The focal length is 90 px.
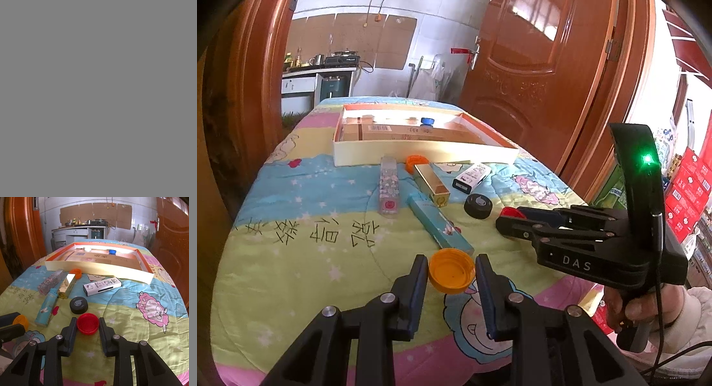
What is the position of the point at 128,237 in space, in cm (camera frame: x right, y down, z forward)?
(79.7, -124.2, 170.0)

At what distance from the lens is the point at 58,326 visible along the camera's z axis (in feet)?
0.40

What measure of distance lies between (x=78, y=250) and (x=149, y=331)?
394mm

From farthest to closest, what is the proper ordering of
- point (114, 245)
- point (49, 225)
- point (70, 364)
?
point (49, 225) > point (114, 245) > point (70, 364)

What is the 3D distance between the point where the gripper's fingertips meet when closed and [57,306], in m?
0.07

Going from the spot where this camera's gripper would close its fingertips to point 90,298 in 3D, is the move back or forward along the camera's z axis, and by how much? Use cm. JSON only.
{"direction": "forward", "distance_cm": 3.7}

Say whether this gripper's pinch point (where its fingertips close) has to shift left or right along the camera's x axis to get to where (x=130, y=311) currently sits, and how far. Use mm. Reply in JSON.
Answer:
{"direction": "right", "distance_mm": 68}

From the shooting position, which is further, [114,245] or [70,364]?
[114,245]

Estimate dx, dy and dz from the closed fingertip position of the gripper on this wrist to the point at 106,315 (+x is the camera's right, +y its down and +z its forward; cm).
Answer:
(2.7, -0.6, 1.1)

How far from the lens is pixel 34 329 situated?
113 mm

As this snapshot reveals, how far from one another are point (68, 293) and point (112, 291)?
87 mm

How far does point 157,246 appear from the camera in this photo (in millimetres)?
736

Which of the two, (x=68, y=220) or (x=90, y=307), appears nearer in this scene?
(x=90, y=307)

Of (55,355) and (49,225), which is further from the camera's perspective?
(49,225)

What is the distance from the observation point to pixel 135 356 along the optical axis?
0.06 meters

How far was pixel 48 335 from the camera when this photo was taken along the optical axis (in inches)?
4.27

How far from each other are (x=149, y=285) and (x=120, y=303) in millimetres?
106

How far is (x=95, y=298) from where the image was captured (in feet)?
0.54

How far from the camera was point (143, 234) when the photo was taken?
106.3cm

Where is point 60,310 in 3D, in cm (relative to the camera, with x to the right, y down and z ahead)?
(-5.8, 3.2, 14.4)

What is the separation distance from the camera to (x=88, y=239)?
63.8 centimetres

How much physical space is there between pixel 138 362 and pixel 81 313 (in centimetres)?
10.7

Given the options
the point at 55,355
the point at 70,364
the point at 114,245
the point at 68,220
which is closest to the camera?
the point at 55,355

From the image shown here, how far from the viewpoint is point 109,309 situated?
5.74 inches

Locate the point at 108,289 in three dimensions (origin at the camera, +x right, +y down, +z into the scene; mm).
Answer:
(29, -4, 180)

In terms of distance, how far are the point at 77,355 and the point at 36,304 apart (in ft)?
0.41
